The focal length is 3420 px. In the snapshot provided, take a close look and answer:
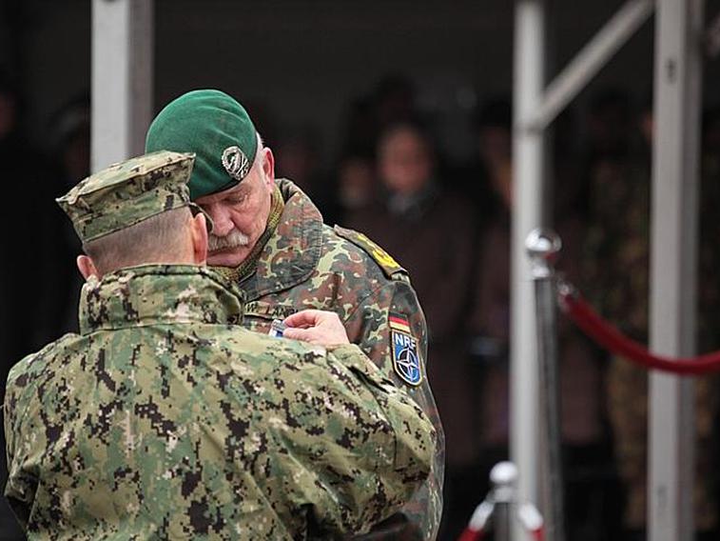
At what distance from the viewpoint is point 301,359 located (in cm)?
460

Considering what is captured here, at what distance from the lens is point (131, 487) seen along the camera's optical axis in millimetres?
4545

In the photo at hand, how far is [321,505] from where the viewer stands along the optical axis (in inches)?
179

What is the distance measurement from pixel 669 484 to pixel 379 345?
5053 millimetres

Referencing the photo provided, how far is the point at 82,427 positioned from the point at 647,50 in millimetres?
13256

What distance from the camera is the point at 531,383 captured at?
13.2 metres

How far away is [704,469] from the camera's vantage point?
14.1 meters

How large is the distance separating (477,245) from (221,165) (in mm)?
9128

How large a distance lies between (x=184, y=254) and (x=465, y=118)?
12888 mm

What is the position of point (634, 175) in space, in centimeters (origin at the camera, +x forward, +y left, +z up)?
(1449, -116, 40)

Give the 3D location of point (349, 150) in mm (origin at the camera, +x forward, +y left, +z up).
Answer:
(15727, 48, 548)

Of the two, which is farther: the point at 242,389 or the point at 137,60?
the point at 137,60

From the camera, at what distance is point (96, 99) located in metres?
7.97

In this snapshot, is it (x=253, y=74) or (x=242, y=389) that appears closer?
(x=242, y=389)

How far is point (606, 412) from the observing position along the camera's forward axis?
48.6ft

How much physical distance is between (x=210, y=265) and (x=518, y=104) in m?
7.78

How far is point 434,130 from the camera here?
1743 centimetres

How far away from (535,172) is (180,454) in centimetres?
878

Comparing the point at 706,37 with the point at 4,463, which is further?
the point at 4,463

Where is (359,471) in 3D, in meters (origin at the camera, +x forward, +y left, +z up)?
(4.57, 0.00, -0.27)

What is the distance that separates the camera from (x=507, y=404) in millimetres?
14779

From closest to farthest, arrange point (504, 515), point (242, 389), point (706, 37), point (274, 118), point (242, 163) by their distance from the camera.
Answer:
point (242, 389)
point (242, 163)
point (706, 37)
point (504, 515)
point (274, 118)

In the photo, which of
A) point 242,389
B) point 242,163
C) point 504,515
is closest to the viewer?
point 242,389
